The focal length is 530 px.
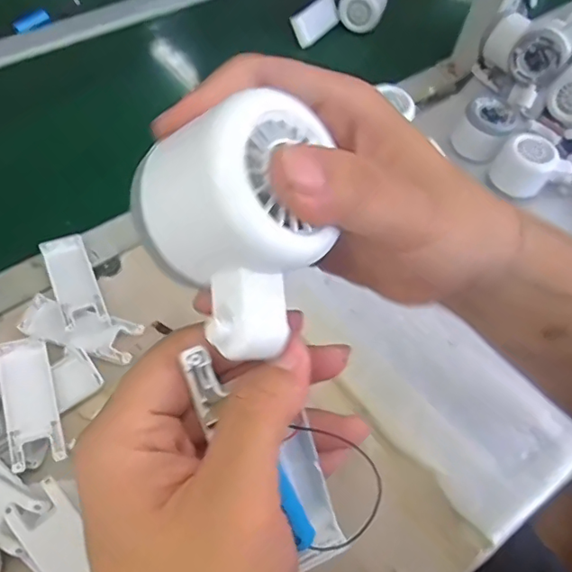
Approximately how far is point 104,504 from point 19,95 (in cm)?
68.7

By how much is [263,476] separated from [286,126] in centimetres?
10.8

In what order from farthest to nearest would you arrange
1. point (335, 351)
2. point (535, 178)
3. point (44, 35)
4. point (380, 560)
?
point (44, 35)
point (535, 178)
point (380, 560)
point (335, 351)

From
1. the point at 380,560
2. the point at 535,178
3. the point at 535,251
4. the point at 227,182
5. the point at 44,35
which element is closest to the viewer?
the point at 227,182

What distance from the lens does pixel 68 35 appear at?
2.322 ft

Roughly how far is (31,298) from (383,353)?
32.3 centimetres

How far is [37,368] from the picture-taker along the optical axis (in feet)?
1.400

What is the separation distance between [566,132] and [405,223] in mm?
534

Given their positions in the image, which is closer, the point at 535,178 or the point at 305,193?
the point at 305,193

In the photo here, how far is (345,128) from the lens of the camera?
0.209m

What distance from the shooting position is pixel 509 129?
1.993 feet

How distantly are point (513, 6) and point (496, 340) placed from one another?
1.911ft

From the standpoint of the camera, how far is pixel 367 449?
0.444 metres

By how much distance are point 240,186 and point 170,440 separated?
8.6 cm

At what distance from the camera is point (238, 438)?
0.158 m

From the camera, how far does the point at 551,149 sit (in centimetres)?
58.4

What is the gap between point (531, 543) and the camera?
0.505 meters

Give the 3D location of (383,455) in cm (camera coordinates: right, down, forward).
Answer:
(8.0, 14.1, 44.3)

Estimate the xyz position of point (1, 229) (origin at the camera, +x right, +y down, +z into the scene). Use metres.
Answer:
(-0.398, -0.079, 0.723)

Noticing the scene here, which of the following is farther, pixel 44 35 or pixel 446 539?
pixel 44 35

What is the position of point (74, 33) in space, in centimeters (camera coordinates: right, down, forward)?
(-28.8, -34.2, 71.4)

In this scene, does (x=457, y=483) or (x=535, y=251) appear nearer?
(x=535, y=251)

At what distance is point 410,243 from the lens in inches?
7.55
